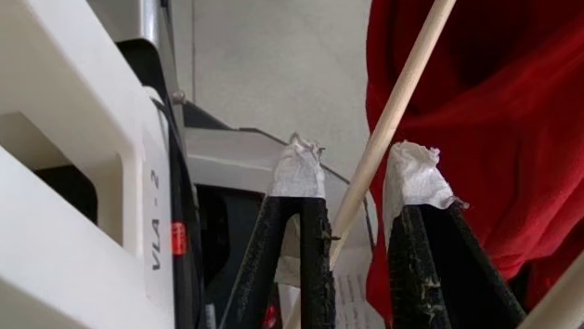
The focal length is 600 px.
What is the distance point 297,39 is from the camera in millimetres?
1066

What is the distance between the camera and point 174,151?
39.8cm

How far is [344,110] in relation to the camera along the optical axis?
999mm

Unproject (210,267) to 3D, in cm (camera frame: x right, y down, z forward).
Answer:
(-8.8, 11.0, 64.8)

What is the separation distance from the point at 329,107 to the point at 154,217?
0.69 meters

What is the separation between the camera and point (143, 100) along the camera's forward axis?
0.36 metres

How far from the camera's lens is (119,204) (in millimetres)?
333

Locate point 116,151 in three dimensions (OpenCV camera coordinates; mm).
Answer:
(-95, -7, 329)

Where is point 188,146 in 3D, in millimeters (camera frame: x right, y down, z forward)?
(-121, -21, 705)

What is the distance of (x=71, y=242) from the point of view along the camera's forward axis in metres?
0.23

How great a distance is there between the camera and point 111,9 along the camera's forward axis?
0.41 metres

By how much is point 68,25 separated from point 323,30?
2.772ft

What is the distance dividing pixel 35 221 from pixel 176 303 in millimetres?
167

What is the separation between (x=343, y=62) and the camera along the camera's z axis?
3.413ft

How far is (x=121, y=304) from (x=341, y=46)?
2.759 feet

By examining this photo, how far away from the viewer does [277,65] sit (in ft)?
3.43

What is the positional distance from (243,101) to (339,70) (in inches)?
6.76

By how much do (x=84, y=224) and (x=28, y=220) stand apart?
0.05 m
